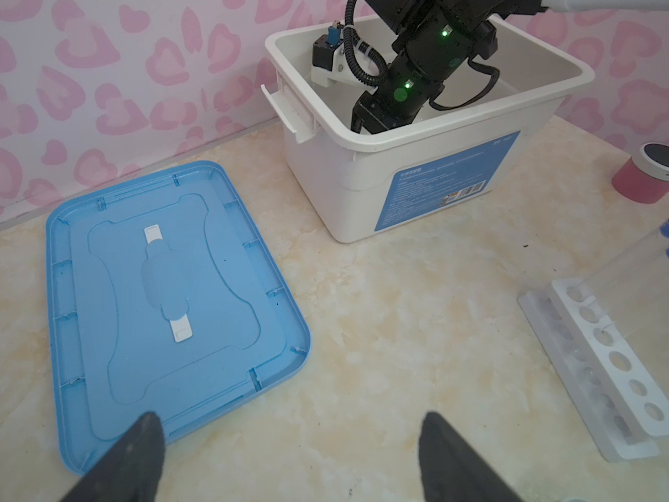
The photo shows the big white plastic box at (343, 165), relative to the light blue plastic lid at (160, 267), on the right.
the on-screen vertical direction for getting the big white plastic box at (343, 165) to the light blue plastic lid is down
